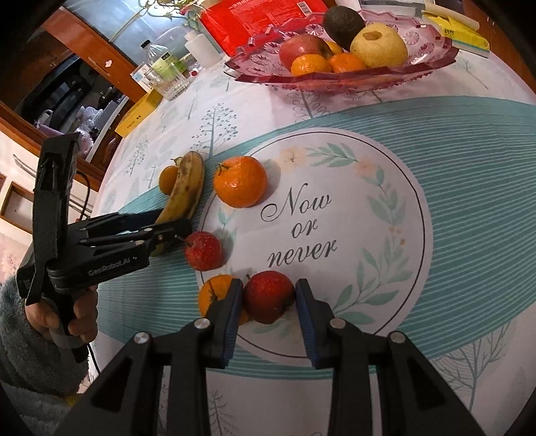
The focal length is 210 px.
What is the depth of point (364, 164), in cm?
14.9
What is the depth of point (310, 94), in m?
0.204
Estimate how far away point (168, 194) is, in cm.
22.6
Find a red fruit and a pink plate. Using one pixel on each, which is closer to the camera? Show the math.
Red fruit: at (268, 292), depth ≈ 11.5 cm
Pink plate: at (257, 64), depth ≈ 20.3 cm
Compare the depths: 11.5 < 20.3
Answer: red fruit
